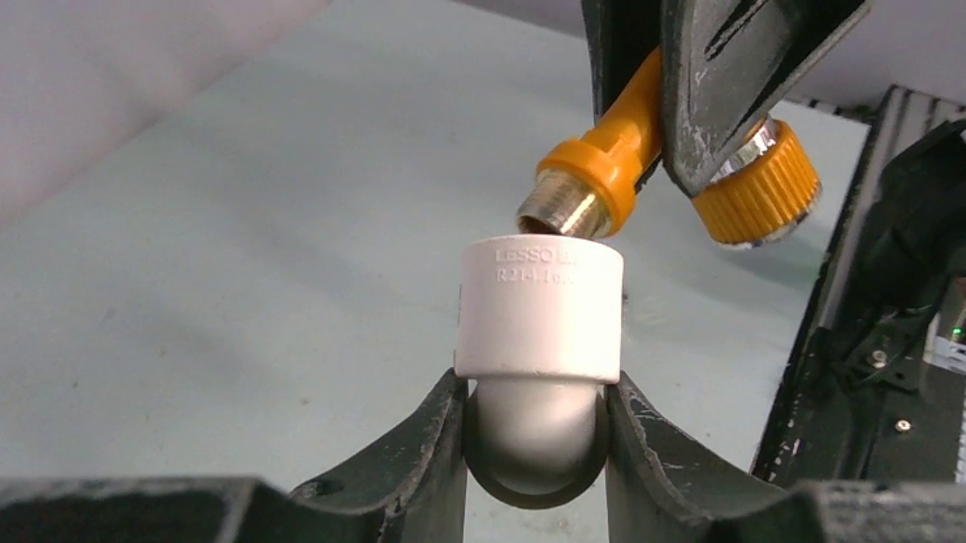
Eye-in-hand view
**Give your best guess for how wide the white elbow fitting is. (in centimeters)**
roughly 3.5 cm

